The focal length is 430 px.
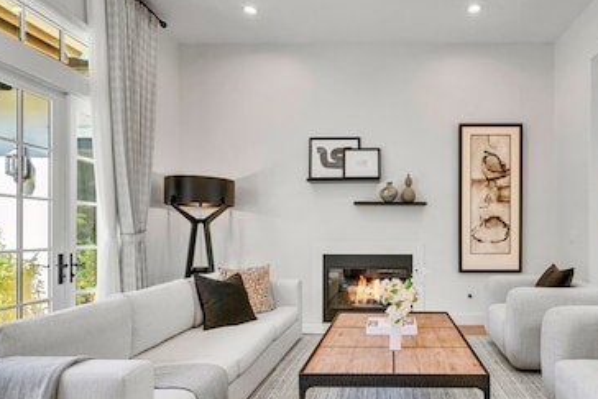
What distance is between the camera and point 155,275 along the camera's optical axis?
482 centimetres

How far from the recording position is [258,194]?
16.6ft

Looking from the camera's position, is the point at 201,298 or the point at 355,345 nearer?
the point at 355,345

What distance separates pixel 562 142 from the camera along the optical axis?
13.8 ft

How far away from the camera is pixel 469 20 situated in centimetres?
412

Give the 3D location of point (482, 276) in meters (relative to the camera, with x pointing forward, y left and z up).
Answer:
(4.49, -2.07, -0.87)

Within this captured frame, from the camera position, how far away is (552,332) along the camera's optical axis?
213cm

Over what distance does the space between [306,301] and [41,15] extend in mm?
3313

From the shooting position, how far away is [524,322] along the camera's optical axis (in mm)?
2840

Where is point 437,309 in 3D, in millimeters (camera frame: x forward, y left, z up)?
(4568, -1576, -1245)

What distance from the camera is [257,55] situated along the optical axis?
5.16m

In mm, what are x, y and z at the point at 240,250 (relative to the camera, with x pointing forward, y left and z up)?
(5068, 596, -594)

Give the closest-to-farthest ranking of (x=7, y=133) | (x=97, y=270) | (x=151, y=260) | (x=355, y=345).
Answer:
(x=355, y=345)
(x=7, y=133)
(x=97, y=270)
(x=151, y=260)

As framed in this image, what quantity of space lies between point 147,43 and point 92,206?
161cm

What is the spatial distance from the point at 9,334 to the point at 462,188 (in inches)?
157

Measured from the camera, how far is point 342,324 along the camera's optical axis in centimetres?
301

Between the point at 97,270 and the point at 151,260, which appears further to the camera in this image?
the point at 151,260

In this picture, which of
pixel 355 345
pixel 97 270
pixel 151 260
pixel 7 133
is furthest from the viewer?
pixel 151 260

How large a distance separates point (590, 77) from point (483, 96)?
3.79ft

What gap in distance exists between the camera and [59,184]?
364 cm

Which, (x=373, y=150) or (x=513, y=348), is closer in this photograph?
(x=513, y=348)

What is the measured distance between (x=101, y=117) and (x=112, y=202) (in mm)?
678

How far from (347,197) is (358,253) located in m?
0.64
